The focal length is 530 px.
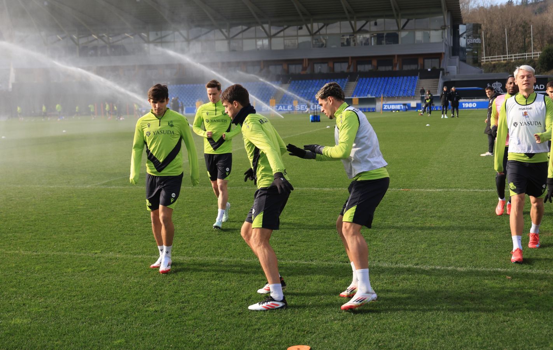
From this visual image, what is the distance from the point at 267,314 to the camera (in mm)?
4797

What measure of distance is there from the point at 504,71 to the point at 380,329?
73981 mm

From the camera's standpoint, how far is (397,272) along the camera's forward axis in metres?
5.78

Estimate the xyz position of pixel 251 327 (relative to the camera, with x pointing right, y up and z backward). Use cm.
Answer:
(-21, -130, -452)

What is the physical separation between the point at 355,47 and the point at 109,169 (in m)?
46.5

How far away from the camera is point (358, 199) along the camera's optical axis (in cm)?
496

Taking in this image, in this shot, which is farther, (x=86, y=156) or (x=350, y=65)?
(x=350, y=65)

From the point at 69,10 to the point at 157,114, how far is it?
52.1 metres

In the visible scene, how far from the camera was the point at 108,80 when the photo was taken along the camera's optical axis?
64.5m

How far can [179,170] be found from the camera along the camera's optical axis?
20.9ft

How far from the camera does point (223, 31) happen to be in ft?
194

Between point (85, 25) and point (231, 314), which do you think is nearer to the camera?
point (231, 314)

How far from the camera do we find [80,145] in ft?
74.8

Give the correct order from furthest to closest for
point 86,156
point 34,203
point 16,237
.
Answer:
point 86,156, point 34,203, point 16,237

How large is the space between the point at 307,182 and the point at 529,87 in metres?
6.41

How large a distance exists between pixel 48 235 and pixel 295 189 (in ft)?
16.9

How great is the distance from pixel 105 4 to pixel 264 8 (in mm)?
15683

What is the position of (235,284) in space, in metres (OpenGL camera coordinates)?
(-0.44, -1.16, -5.61)

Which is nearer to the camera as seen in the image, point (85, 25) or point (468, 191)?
point (468, 191)

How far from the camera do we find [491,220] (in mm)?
8039

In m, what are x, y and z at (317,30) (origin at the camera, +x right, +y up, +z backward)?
(4.46, 15.91, -58.25)

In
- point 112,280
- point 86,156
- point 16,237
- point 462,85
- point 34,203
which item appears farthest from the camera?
point 462,85

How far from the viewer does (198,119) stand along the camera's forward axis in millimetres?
8492
